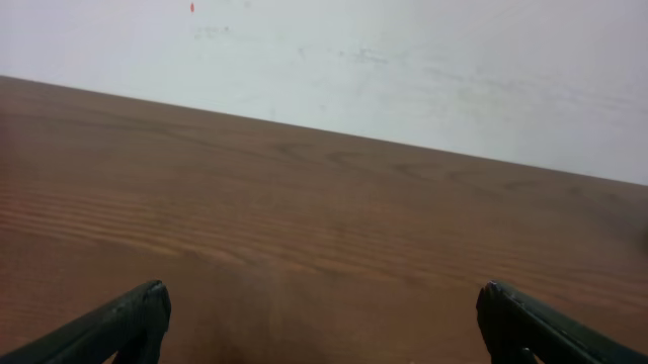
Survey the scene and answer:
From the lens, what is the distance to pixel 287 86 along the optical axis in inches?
21.56

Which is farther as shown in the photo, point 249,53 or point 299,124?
point 299,124

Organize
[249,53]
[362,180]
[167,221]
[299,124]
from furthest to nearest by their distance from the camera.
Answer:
[299,124], [249,53], [362,180], [167,221]

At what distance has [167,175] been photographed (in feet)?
1.312

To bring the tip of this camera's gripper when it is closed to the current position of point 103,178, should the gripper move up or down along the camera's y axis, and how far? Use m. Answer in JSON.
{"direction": "up", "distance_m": 0.039}

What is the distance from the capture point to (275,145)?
51.7cm

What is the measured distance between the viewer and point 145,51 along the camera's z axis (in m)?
0.509

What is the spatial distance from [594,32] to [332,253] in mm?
559

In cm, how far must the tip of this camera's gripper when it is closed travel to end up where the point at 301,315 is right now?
19.7

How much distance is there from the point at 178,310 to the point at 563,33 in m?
0.658

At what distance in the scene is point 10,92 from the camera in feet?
1.620

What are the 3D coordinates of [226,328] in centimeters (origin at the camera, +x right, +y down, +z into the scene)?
(-7.7, 11.2, 25.3)

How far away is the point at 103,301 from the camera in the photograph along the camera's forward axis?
0.824 feet

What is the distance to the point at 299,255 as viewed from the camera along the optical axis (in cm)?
33.2

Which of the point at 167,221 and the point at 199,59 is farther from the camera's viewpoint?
the point at 199,59

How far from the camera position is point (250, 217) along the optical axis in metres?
0.365

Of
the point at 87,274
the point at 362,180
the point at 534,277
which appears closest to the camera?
the point at 87,274

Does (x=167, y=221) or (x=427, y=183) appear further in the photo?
(x=427, y=183)

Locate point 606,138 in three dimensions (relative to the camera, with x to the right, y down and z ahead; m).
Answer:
(0.541, -0.087, 0.626)

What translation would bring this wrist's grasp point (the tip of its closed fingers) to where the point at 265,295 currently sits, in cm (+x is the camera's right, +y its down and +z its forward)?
(-5.1, 6.4, 18.9)

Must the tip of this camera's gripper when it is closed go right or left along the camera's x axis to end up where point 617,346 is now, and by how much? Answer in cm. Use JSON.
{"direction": "right", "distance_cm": 5.4}

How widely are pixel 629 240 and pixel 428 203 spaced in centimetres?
31.3

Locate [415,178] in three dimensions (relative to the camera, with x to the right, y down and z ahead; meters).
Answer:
(0.140, -0.007, 0.514)

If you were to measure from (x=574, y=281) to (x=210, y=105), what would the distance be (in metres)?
0.576

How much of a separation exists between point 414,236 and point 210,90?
40.0cm

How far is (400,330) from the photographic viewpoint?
0.921 feet

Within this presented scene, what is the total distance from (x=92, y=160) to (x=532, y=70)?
670 mm
